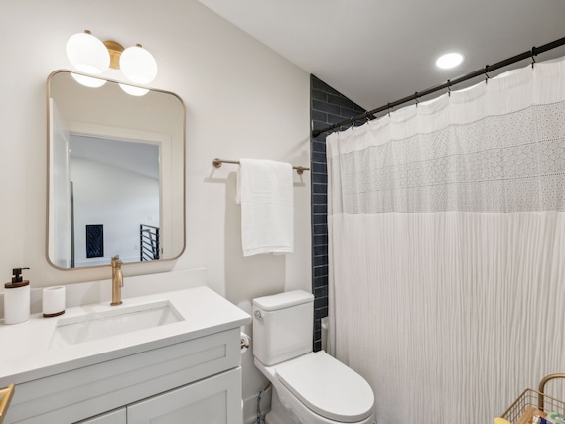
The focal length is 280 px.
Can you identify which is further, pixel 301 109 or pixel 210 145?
pixel 301 109

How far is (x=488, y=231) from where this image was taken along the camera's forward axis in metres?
1.23

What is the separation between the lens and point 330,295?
2016 mm

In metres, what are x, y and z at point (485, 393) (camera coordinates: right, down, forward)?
(0.87, 0.78, 1.26)

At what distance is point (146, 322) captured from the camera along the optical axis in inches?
49.2

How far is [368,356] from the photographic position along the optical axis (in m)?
1.74

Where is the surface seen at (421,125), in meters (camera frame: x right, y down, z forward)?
(0.69, -0.43, 1.44)

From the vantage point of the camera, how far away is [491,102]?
120 cm

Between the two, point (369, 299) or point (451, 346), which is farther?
point (369, 299)

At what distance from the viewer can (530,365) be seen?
3.70 ft

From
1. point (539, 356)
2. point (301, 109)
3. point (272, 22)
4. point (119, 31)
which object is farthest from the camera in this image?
point (301, 109)

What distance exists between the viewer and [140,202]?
1.40m

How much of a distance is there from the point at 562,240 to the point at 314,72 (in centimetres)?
164

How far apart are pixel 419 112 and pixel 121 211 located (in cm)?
155

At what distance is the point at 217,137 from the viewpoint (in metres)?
1.63

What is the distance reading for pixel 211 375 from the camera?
3.36ft

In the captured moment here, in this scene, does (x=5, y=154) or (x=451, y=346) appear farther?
(x=451, y=346)

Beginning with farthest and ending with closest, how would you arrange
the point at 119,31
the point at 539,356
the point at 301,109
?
the point at 301,109
the point at 119,31
the point at 539,356

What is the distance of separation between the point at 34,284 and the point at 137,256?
1.33 ft

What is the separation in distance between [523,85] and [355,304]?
135cm

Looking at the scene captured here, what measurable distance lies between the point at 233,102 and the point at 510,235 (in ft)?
4.94

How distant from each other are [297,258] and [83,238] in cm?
124

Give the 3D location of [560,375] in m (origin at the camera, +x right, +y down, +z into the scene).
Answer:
(0.85, 0.50, 0.91)
